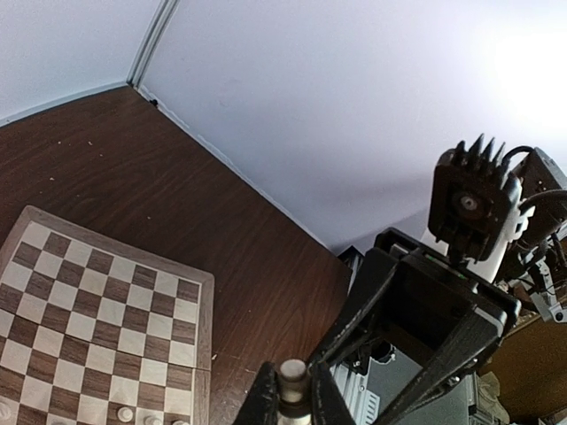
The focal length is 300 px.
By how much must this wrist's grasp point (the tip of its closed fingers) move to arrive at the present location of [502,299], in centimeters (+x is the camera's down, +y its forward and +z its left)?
(-0.9, 4.1, -11.6)

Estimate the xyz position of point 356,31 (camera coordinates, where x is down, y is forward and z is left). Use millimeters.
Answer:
(-361, 482, -124)

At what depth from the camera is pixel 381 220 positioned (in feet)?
2.19

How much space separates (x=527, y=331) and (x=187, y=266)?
305.8cm

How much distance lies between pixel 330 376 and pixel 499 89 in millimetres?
610

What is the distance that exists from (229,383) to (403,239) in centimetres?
30.6

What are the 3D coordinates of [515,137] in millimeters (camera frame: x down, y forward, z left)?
(-169, 475, -455)

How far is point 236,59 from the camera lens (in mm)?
578

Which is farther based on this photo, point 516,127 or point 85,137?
point 516,127

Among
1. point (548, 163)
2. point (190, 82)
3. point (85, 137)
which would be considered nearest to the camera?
point (548, 163)

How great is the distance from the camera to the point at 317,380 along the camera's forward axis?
0.258ft

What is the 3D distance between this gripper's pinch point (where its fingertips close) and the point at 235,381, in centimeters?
31.9

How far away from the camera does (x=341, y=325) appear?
0.14 metres

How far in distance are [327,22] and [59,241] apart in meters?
0.58

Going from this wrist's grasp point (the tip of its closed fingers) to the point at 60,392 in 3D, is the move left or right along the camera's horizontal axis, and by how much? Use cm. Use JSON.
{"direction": "left", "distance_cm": 23.0}

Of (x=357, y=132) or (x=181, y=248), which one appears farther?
(x=357, y=132)

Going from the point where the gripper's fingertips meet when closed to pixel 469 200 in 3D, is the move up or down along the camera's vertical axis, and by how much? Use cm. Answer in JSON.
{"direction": "up", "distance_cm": 6.1}

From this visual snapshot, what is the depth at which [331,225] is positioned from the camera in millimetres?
712

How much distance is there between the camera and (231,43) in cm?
56.2

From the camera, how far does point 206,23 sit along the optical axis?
1.803 ft

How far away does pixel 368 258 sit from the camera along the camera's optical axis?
6.40 inches

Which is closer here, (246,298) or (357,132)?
(246,298)

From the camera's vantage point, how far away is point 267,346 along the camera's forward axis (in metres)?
0.42

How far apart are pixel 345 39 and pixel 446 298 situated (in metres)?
0.53

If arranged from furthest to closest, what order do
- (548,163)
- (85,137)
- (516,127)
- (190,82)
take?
1. (190,82)
2. (516,127)
3. (85,137)
4. (548,163)

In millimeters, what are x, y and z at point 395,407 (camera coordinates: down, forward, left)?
(81, 107, -45)

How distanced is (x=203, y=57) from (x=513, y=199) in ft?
2.25
